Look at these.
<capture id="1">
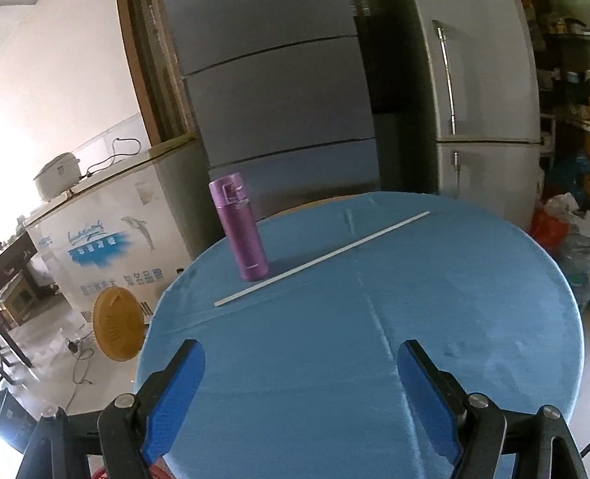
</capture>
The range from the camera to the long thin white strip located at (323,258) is 587 millimeters.
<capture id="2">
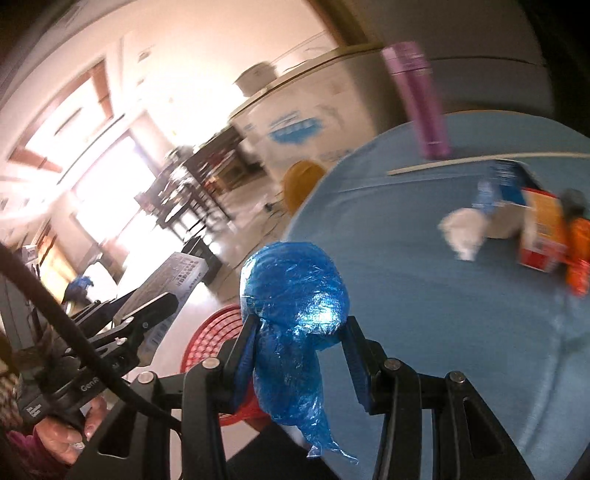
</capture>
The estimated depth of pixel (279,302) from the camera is 113 millimeters.
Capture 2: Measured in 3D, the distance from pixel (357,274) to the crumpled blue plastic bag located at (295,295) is 176 millimeters.
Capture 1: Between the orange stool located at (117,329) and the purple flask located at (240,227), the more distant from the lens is the orange stool.
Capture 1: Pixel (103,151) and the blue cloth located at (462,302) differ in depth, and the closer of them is the blue cloth located at (462,302).
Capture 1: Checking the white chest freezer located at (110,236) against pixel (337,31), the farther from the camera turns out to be the white chest freezer located at (110,236).
